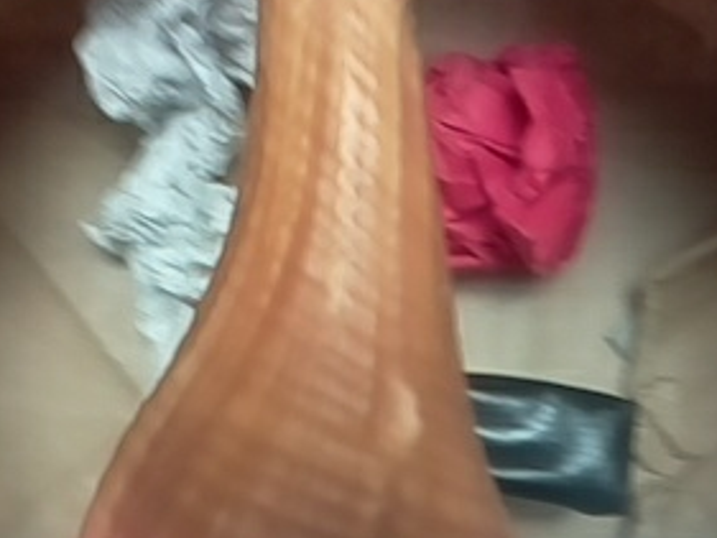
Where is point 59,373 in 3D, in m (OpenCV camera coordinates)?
(-0.070, 0.024, 0.194)

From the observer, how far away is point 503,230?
0.577 ft

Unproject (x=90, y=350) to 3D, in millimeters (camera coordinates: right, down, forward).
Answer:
(-63, 19, 195)

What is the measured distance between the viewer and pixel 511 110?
0.170m

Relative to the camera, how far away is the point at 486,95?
0.561 ft

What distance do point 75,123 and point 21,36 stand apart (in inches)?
0.92

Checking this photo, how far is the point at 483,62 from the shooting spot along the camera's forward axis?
0.177 metres

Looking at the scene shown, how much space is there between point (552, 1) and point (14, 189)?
0.131 meters

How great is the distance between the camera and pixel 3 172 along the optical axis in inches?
7.81

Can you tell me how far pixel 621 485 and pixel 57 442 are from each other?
0.125m

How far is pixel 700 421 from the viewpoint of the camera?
0.669 ft

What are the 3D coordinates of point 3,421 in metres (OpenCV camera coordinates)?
(-0.084, 0.036, 0.192)

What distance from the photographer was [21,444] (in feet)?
0.628

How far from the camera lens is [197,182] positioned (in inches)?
6.98

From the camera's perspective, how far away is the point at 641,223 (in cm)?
20.8
